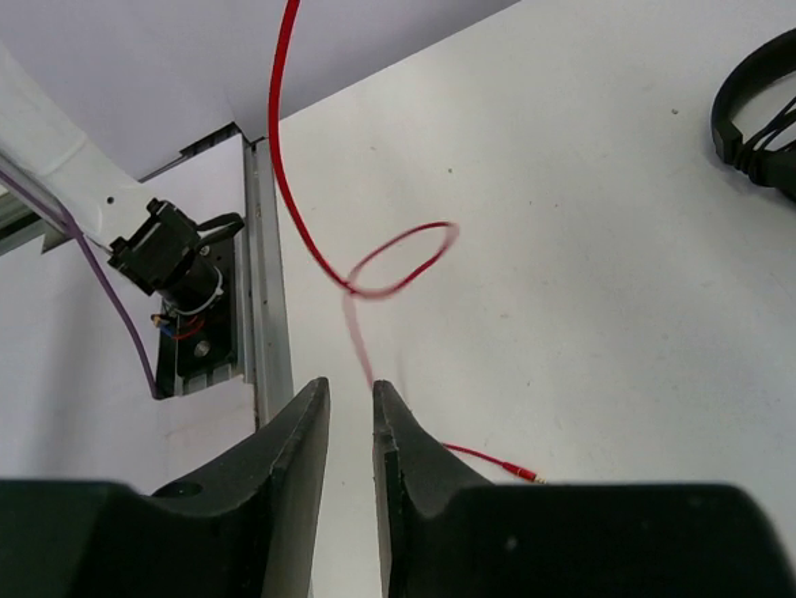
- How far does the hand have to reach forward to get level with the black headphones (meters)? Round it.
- 0.26 m.
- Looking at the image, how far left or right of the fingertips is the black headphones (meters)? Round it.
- Right 0.30 m.
